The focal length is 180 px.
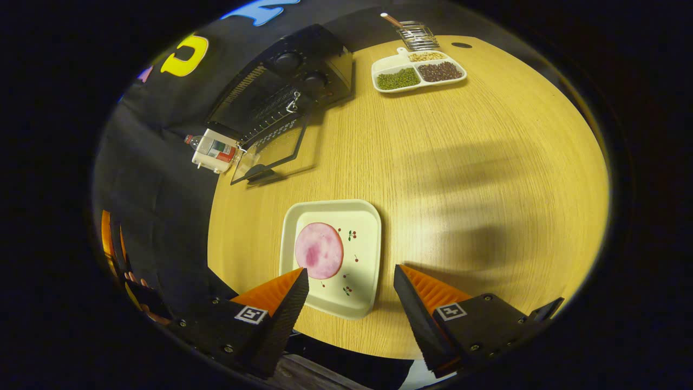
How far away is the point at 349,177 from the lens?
220 mm

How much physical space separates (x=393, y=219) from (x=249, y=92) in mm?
431

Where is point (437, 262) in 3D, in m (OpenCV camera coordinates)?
(0.084, 0.068, 0.137)

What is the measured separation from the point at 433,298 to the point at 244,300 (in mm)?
119

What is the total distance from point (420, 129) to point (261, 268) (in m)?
0.368

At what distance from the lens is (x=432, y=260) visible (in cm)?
14.0

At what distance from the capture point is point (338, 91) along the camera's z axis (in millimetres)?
239

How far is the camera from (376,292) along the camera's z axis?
159mm

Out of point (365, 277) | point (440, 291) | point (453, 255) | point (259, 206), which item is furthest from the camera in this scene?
point (259, 206)

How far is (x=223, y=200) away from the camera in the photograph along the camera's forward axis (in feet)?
1.621

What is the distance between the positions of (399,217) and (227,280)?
1.731ft

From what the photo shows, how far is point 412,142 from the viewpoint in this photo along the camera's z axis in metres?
0.185

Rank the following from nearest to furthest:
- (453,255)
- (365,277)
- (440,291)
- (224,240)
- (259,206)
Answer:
(440,291), (453,255), (365,277), (259,206), (224,240)

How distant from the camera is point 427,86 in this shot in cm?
18.8

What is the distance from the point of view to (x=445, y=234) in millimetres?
141

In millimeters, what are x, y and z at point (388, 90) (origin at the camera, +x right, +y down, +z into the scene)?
(60, -184, 206)

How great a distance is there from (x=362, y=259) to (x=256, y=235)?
242mm

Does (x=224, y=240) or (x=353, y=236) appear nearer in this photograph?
(x=353, y=236)

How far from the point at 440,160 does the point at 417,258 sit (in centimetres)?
11.7

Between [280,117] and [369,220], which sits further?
[280,117]

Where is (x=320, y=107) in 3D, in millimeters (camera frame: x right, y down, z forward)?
(-53, -194, 281)

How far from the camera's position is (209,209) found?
73.5 cm

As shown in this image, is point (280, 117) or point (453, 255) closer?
point (453, 255)
